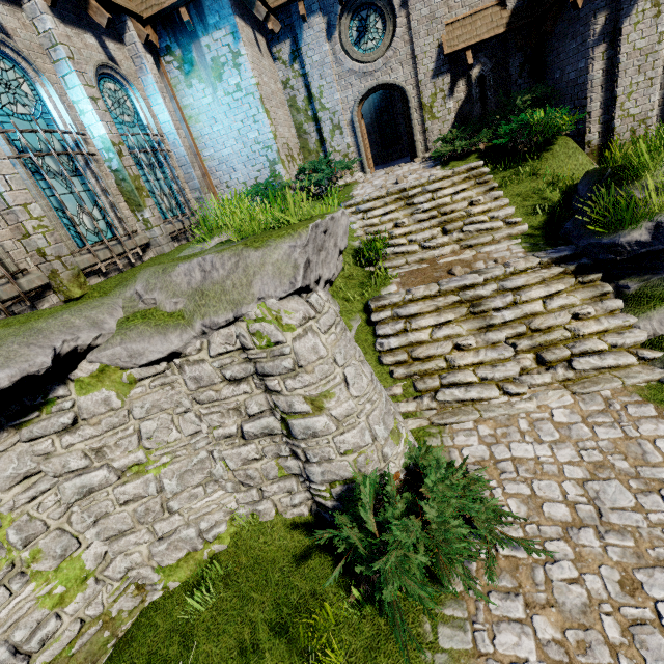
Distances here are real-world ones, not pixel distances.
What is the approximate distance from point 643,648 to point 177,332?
245 inches

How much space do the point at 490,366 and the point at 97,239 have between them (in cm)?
901

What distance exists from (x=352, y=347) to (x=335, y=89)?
38.9 ft

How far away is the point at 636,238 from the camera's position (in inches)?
247

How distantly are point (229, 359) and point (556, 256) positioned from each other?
285 inches

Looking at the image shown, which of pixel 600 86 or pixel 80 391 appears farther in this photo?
pixel 600 86

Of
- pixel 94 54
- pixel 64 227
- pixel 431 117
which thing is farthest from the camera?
pixel 431 117

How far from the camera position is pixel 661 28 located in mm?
8227

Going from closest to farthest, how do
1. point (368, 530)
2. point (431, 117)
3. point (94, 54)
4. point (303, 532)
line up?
point (368, 530) < point (303, 532) < point (94, 54) < point (431, 117)

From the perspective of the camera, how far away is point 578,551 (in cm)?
416

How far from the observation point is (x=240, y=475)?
5148mm

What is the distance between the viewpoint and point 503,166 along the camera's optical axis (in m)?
10.1

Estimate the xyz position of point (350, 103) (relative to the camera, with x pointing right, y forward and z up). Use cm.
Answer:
(69, 1259, 867)

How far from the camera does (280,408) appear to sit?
465 centimetres

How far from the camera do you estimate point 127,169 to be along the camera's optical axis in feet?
26.6

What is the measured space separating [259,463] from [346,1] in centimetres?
1464

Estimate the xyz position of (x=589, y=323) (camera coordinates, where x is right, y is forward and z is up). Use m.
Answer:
(5.09, 6.56, 0.17)

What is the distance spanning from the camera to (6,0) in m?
6.52

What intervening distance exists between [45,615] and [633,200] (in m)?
11.1

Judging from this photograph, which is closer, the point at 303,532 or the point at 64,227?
the point at 303,532

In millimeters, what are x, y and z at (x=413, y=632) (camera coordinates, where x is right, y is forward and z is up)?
(939, 3828, -3463)

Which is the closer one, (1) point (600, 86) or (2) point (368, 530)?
(2) point (368, 530)

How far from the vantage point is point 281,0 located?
11.2 metres
